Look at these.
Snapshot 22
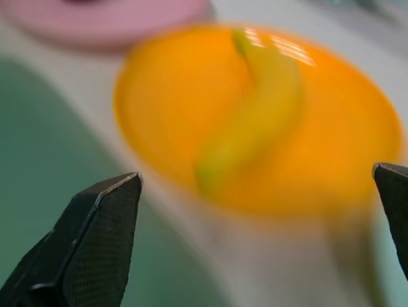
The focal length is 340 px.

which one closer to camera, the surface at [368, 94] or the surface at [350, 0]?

the surface at [368, 94]

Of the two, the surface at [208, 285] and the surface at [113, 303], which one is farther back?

the surface at [208, 285]

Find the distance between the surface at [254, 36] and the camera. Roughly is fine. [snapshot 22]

~298 mm

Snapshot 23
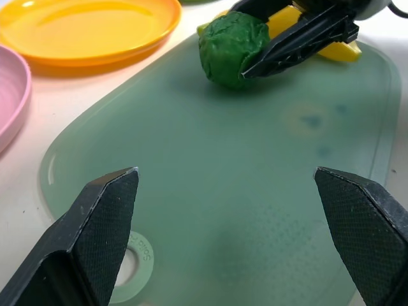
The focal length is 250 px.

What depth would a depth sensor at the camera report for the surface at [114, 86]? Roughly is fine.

~229 mm

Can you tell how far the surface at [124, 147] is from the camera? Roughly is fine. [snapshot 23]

~177 mm

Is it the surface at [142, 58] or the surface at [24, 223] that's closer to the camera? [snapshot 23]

the surface at [24, 223]

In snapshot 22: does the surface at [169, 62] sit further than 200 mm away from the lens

yes

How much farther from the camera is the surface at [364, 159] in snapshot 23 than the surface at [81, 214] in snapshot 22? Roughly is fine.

102 mm

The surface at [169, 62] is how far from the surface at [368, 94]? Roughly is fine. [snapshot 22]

~164 mm

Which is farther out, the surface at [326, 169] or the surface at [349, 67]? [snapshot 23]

the surface at [349, 67]

